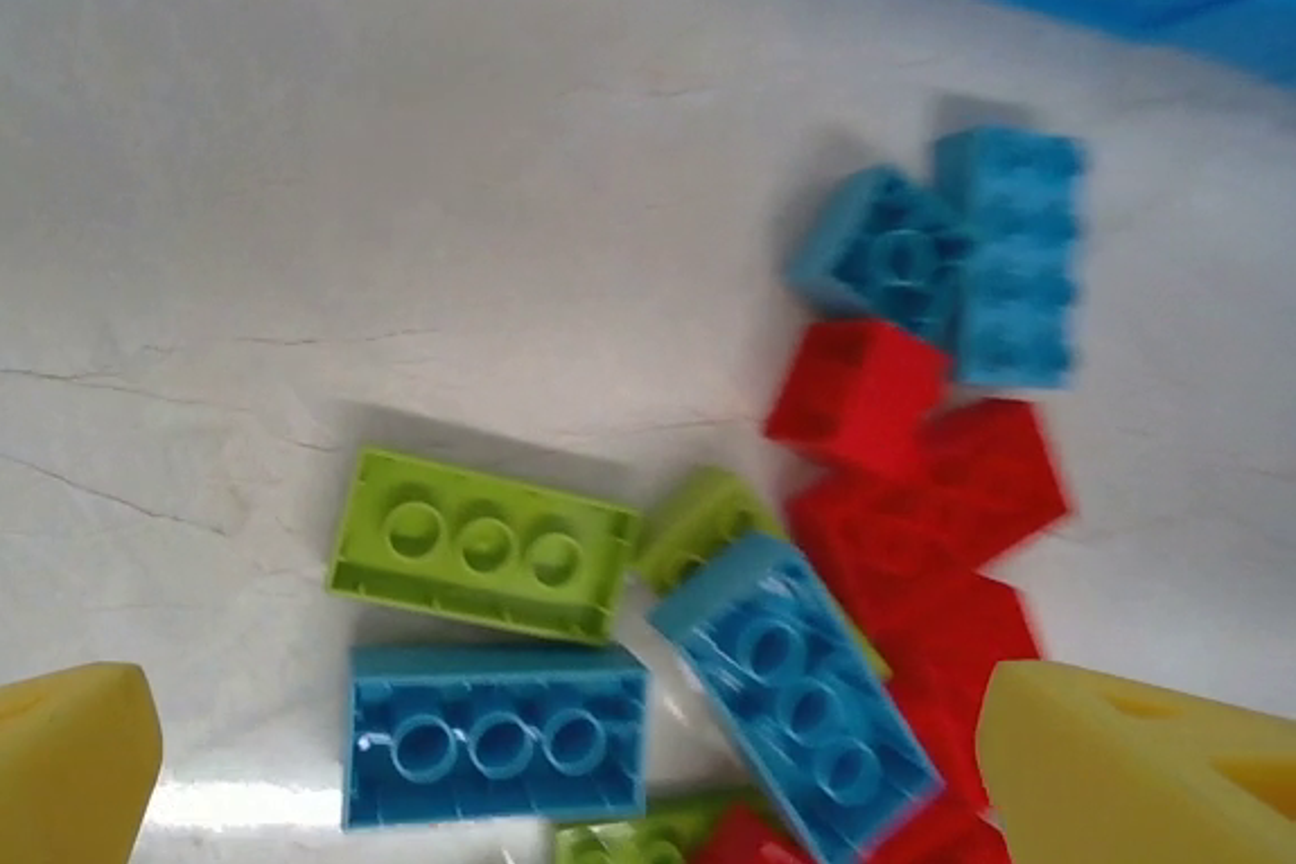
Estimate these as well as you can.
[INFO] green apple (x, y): Green apple not found
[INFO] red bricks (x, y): [913, 486]
